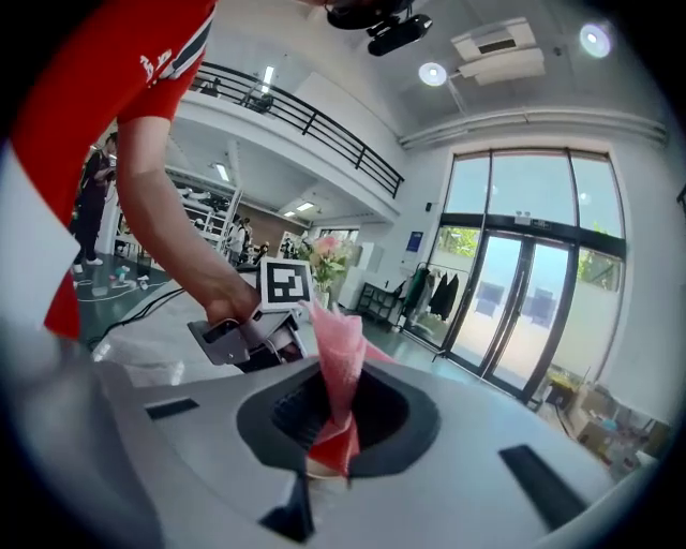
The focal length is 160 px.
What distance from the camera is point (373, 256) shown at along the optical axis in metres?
3.797

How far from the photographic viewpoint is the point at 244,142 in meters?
1.940

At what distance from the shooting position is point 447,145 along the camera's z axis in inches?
109.87

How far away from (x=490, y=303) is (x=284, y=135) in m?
4.315

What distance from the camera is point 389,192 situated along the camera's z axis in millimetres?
3690

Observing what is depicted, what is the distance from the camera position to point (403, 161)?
366.9 cm

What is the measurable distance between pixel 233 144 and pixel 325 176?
193.8cm

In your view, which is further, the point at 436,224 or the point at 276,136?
the point at 436,224

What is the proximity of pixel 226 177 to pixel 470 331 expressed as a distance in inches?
249.95

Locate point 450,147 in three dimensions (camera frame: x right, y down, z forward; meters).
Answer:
(2.415, -2.899, 2.714)

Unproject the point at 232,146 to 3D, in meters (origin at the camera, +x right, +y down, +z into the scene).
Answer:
(-2.178, -2.473, 2.238)

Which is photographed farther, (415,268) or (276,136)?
(415,268)

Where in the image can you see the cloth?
(337, 365)

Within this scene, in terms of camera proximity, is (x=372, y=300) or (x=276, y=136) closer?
(x=276, y=136)

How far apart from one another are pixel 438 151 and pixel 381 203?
199.0 centimetres

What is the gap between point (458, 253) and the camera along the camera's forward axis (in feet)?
8.573

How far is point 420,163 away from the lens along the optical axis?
3333 millimetres

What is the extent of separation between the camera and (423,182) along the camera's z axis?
10.490 feet
